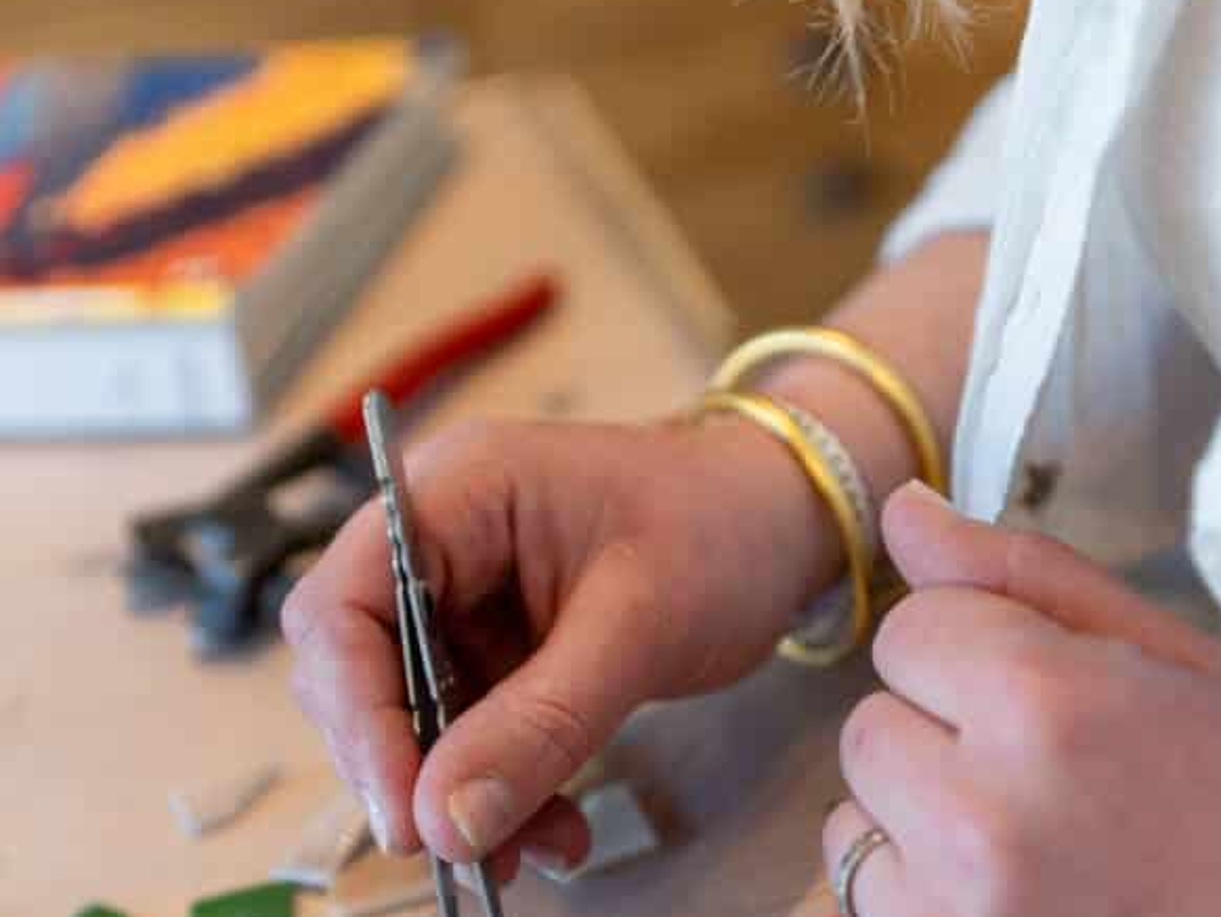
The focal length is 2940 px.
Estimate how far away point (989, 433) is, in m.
0.558
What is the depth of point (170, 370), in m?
0.737
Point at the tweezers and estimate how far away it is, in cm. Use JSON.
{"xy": [426, 731], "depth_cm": 54.9}
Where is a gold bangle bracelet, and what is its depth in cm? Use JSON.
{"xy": [831, 502], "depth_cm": 60.4}
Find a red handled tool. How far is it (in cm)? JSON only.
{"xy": [286, 531], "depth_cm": 67.7}
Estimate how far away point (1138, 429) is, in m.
0.601
